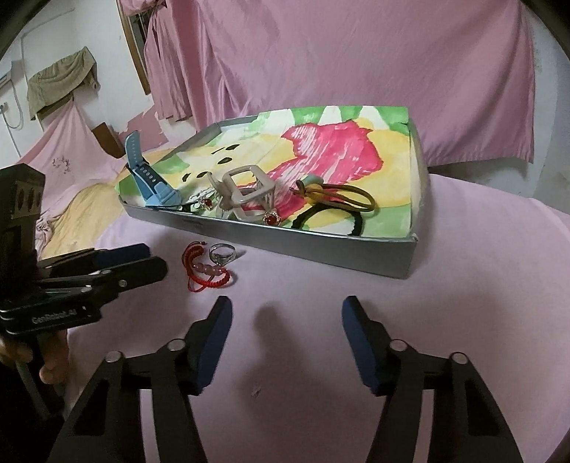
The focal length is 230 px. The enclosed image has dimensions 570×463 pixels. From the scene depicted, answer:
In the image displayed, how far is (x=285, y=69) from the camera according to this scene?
0.73 metres

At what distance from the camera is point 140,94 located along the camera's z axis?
1314 mm

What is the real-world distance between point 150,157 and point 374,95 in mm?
1679

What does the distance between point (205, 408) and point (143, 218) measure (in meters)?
0.23

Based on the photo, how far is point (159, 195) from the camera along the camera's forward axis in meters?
0.22

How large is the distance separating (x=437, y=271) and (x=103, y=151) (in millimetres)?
2604

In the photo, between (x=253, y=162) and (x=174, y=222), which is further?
(x=253, y=162)

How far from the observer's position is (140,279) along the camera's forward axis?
0.13 meters

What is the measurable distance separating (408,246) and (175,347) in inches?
4.62

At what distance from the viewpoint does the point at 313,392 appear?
9.6 centimetres

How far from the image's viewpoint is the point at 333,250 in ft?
0.43

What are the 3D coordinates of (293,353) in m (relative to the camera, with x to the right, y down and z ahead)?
(0.005, 0.068, 0.114)

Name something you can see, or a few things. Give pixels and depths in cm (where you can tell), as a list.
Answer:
- worktop (468,289): 11.0 cm
- red-stone ring (271,217)
- red cord bracelet (206,271)
- yellow hair tie (342,200)
- silver ring (222,252)

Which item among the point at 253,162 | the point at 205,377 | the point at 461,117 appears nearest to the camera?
the point at 205,377

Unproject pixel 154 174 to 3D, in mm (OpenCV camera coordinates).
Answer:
(-146, -66, 221)

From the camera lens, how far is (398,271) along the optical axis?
12.5 cm

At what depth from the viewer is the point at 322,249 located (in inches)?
5.39

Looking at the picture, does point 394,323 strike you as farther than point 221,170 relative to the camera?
No
